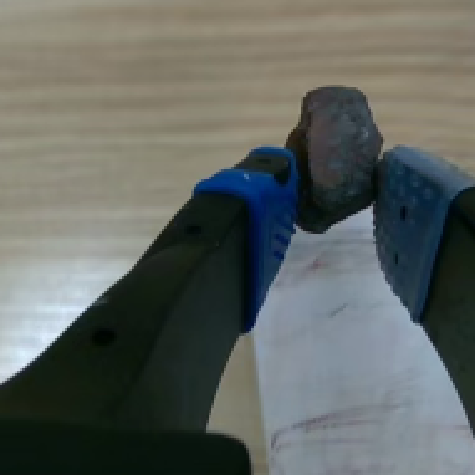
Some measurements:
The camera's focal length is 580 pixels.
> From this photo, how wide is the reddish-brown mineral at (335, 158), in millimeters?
21 mm.
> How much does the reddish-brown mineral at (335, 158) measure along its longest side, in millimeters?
34 mm.
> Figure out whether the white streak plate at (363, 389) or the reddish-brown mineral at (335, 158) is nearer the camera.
The reddish-brown mineral.
